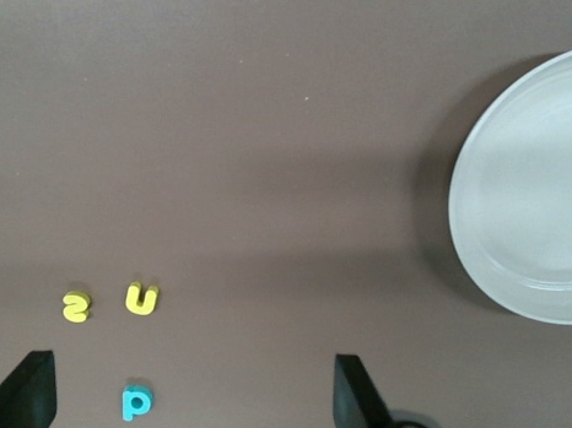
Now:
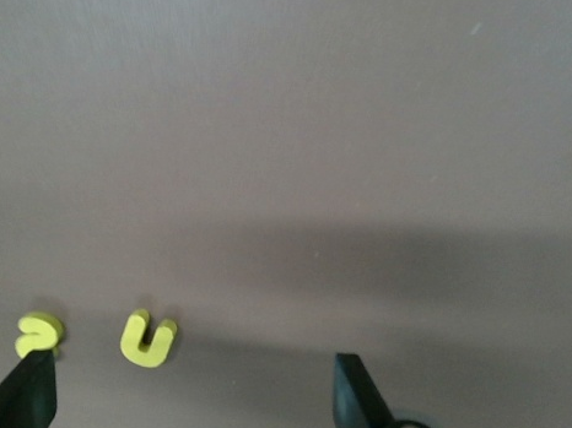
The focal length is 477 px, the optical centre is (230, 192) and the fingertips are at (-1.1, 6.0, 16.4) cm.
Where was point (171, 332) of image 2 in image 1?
[154, 292]
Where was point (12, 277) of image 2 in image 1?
[54, 271]
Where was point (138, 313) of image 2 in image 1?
[133, 284]
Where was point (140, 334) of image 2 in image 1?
[136, 296]
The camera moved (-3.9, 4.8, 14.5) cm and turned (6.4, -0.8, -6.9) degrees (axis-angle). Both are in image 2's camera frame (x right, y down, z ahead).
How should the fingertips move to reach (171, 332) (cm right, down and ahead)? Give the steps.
Same point in image 1: (154, 292)
Lens distortion: small
Without the rotation = (154, 292) rotated by (-6.4, 0.8, 6.9) degrees = (144, 339)
Disparity in x = 144 - 171 = -27 px
Pixels from centre = 144 - 230 = -86 px
Depth = (focal length * move right - pixels from centre * move ahead) / disparity = (477 * (-3.9) - (-86) * 14.5) / (-27) = (-1860.3 - (-1247)) / (-27) = -613.3 / (-27) = 22.7 cm
Right of the camera = (x - centre x) * depth / focal length = (171 - 230) * 22.7 / 477 = -2.8 cm
Down from the camera = (y - centre y) * depth / focal length = (332 - 192) * 22.7 / 477 = 6.7 cm
From the fingertips = (right, down, depth) - fingertips = (-2.8, 6.7, 22.7) - (-1.1, 6.0, 16.4) = (-1.7, 0.7, 6.3) cm
Is that point where the fingertips would close? no
